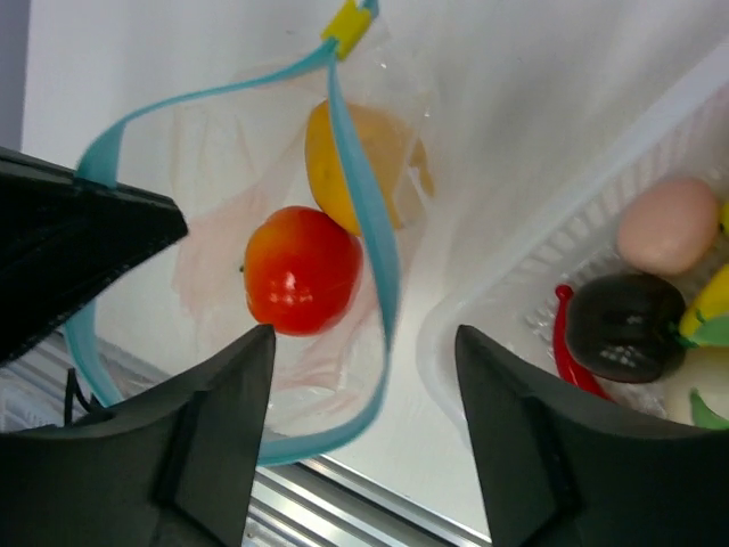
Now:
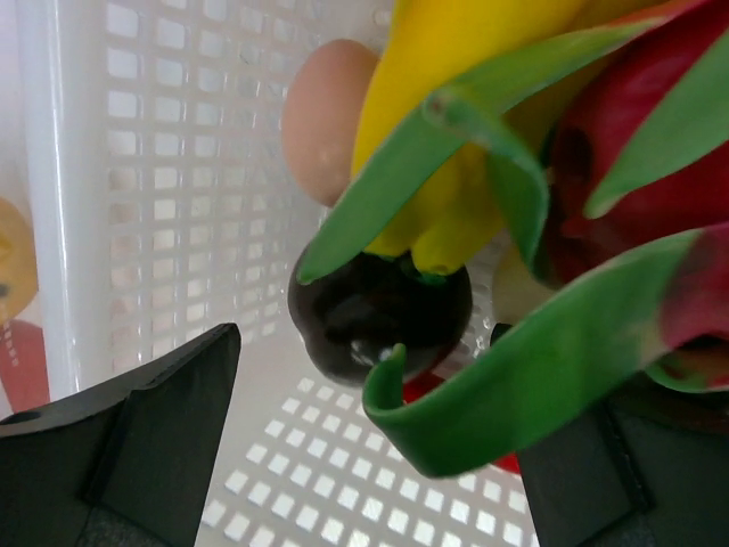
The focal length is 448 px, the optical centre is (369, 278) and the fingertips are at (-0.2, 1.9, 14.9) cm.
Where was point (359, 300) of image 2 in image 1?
[641, 329]
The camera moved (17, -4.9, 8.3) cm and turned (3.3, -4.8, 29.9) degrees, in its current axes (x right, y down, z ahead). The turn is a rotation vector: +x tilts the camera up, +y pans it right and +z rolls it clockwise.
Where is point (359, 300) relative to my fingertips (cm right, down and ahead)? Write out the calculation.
Same point in image 1: (641, 329)
Lens distortion: small
Without the rotation = (641, 329) rotated by (-3.3, 4.8, -29.9) degrees = (689, 197)
Parallax in x = 689 - 359 = 330 px
Pixels from centre = 689 - 369 = 320 px
Depth = (focal length · move right - pixels from centre · move ahead) / parallax = (448 · 17 - 320 · 8.3) / 330 = (7616 - 2656) / 330 = 4960 / 330 = 15.0 cm
Right of the camera = (x - centre x) · depth / focal length = (359 - 369) · 15.0 / 448 = -0.3 cm
Down from the camera = (y - centre y) · depth / focal length = (300 - 278) · 15.0 / 448 = 0.7 cm
From the fingertips = (right, down, depth) - fingertips = (-0.3, 0.7, 15.0) - (-0.2, 1.9, 14.9) = (-0.1, -1.2, 0.1) cm
If I closed now, would that point be between the fingertips? maybe
